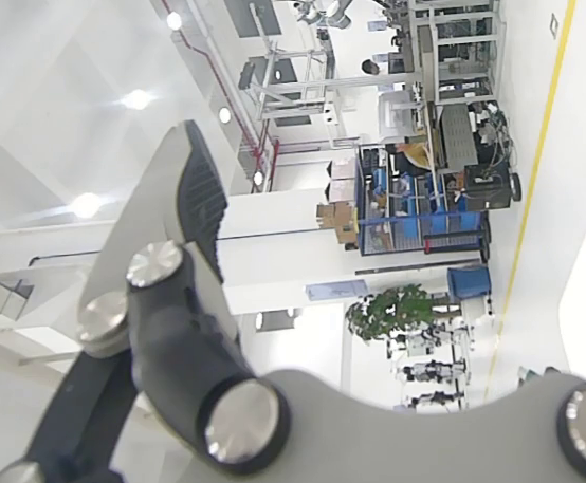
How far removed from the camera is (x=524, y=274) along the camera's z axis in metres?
4.038

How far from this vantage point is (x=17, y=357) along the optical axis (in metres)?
8.989

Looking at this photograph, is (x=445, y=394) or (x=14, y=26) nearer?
(x=14, y=26)

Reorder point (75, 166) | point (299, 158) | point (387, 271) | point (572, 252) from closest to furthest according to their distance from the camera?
point (572, 252) → point (387, 271) → point (75, 166) → point (299, 158)

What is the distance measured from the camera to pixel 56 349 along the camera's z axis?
27.100 feet

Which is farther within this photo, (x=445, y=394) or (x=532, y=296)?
(x=445, y=394)

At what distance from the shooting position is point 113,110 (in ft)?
28.659

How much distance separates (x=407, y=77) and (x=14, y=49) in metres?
5.009

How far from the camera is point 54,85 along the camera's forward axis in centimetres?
765.6

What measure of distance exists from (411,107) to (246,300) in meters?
3.913

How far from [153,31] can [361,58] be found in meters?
5.083

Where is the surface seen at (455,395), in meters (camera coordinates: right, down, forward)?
(3.099, 2.817, 9.583)

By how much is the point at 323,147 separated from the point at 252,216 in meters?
2.832

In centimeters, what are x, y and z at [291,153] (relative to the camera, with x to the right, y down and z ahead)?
(-2.6, -180.1, 1004.0)

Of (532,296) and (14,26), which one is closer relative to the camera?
(532,296)

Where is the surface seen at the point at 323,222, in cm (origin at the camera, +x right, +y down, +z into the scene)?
(40.8, -26.0, 635.8)

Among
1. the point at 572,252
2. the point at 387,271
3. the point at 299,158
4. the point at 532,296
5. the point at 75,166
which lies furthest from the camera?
the point at 299,158

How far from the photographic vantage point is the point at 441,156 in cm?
448.1

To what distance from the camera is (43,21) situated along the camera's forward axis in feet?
21.555

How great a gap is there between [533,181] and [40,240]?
679.0cm

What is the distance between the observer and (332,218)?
6.260 metres

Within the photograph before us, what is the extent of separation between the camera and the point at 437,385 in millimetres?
9743

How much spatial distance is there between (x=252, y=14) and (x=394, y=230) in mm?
5676
